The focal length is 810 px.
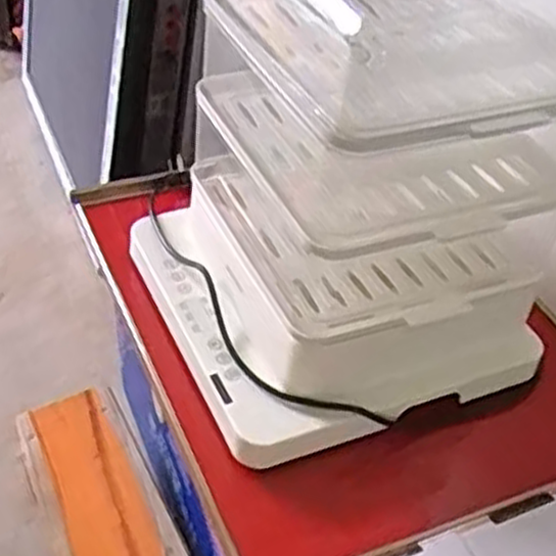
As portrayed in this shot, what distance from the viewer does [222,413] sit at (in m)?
0.688

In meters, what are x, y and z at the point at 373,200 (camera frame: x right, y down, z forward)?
(0.078, -0.064, 0.677)

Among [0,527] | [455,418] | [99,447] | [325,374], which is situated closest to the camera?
[325,374]

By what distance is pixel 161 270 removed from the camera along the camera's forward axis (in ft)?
2.699

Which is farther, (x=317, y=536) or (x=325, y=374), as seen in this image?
(x=317, y=536)

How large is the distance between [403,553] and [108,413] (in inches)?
17.05

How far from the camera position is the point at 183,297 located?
2.575 ft

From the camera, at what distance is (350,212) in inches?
26.57

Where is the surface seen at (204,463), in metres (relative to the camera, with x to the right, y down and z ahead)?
(-0.066, 0.167, 0.728)

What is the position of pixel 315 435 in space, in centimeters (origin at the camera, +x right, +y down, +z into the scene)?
(3.1, 13.5, 70.1)

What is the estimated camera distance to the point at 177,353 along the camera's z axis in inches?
30.55

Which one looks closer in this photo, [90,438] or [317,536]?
[317,536]

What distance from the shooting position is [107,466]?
91.9 centimetres

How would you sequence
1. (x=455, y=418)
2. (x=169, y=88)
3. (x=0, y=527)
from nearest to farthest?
1. (x=455, y=418)
2. (x=0, y=527)
3. (x=169, y=88)

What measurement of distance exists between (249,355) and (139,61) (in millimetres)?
712

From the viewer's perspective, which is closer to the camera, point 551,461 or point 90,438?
point 551,461

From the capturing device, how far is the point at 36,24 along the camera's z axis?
174.6 cm

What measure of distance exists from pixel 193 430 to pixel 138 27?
2.465ft

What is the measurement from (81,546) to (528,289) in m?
0.532

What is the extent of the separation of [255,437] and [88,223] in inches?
15.83

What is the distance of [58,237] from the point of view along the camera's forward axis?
1.388m

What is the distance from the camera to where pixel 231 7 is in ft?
2.325

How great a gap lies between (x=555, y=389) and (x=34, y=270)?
34.93 inches
